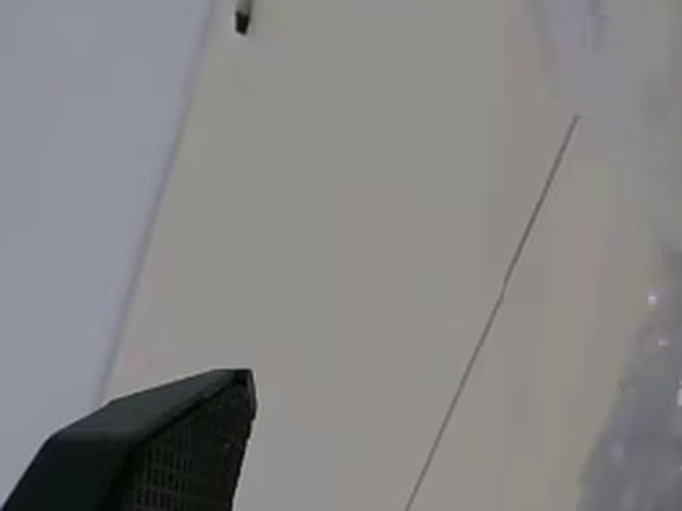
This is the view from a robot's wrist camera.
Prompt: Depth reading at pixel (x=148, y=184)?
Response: ~23.2 inches

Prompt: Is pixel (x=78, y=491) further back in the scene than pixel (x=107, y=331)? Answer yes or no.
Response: no

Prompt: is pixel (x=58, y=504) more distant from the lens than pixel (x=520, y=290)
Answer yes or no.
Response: no

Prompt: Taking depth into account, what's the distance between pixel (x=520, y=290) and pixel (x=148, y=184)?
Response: ~16.1 inches

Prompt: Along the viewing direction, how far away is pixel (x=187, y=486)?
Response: ~3.4 inches

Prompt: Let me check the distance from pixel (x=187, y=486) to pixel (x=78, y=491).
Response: ~0.6 inches

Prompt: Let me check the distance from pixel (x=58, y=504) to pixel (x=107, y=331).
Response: ~22.4 inches

